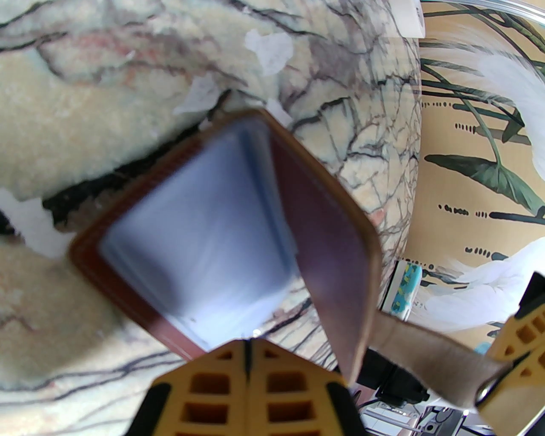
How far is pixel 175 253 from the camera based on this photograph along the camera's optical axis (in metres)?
0.101

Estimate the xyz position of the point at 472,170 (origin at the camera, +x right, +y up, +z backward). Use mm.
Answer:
(497, 85, -465)

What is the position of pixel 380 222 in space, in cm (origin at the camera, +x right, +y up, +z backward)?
(16.3, -1.5, -31.9)

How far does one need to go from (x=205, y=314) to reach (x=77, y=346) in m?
0.058

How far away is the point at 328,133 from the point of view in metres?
0.174

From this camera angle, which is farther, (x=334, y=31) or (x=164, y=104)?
(x=334, y=31)

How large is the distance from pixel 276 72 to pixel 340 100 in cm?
7.4

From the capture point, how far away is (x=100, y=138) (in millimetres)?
74

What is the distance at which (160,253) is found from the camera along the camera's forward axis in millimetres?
96

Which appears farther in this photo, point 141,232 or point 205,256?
point 205,256

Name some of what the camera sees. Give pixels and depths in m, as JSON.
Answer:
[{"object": "pale blue sleeves", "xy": [200, 238], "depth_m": 0.107}]

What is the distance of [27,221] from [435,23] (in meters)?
0.778

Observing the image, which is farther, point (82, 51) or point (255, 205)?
point (255, 205)

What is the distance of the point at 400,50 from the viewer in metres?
0.303

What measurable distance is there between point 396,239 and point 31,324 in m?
0.485

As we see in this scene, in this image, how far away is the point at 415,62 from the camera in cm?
40.1

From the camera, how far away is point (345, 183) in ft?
0.680

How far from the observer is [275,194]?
5.00 inches
